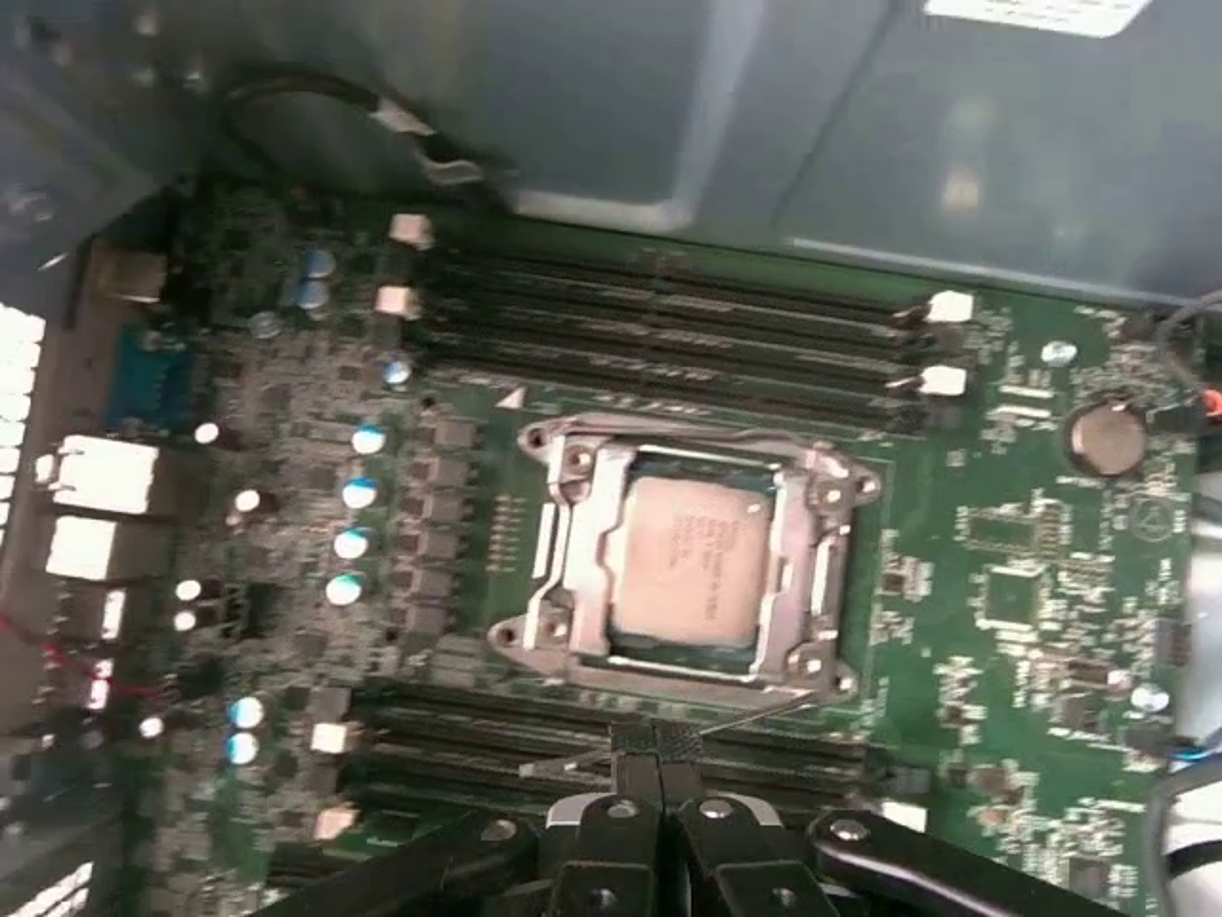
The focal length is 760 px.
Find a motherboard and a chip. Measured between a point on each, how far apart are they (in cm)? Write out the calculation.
Motherboard: pixel (545, 486), depth ≈ 21.8 cm
Chip: pixel (690, 545), depth ≈ 21.0 cm
Difference in the image plane ≈ 4.4 cm
Depth difference = 21.8 - 21.0 = 0.8 cm
Distance = √(difference in the image plane² + depth difference²) = √(4.4² + 0.8²) = 4.5 cm
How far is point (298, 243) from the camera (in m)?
0.22
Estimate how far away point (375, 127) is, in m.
0.19
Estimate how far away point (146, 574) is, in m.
0.20
